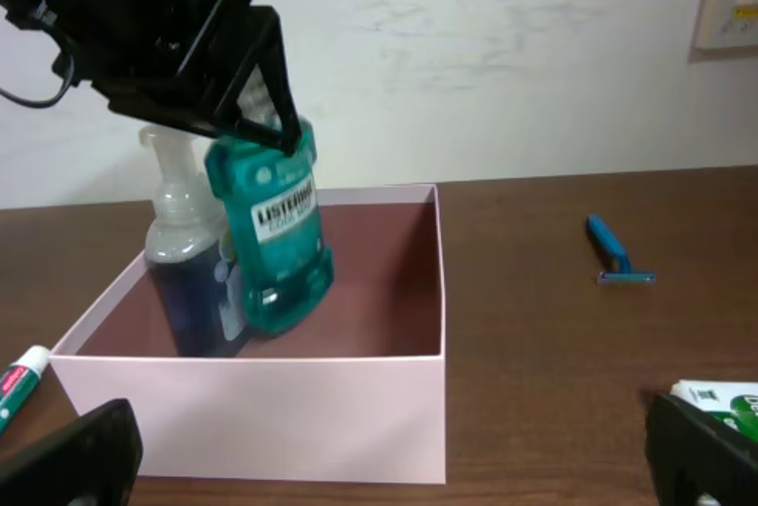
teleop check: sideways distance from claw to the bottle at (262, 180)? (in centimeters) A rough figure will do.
7 left
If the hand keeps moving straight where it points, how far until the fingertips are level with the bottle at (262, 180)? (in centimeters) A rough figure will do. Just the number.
20
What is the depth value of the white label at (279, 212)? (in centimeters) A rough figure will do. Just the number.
30
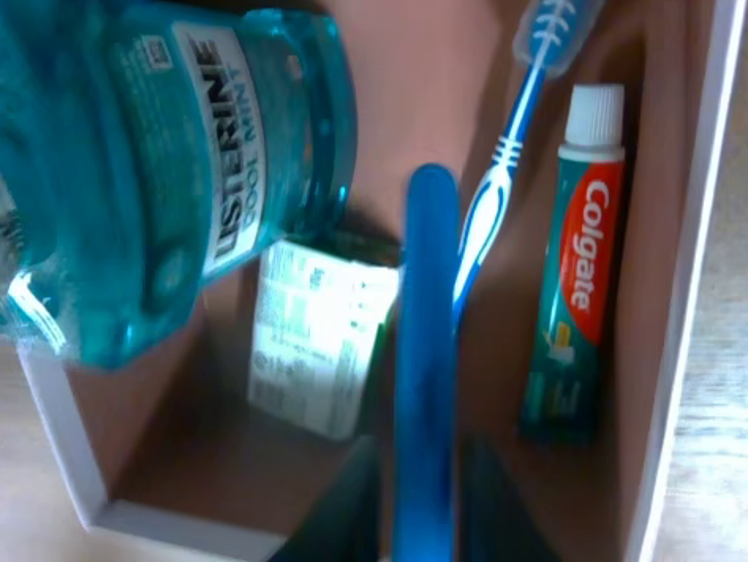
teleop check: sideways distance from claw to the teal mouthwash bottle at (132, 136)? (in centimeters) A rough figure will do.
5 left
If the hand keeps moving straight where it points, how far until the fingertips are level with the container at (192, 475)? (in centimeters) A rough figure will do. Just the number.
9
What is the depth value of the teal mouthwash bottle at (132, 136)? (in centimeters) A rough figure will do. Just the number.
9
